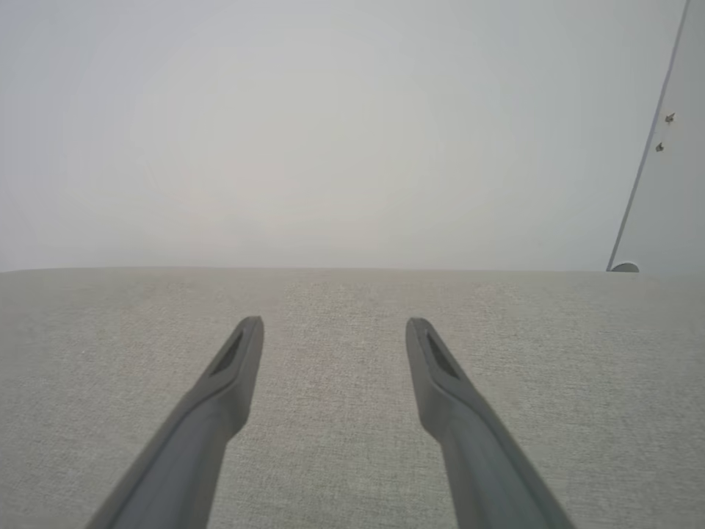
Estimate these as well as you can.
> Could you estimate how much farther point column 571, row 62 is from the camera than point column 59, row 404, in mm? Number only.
191
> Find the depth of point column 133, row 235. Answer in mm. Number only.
607
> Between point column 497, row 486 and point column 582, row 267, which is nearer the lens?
point column 497, row 486
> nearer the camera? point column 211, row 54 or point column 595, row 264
point column 211, row 54
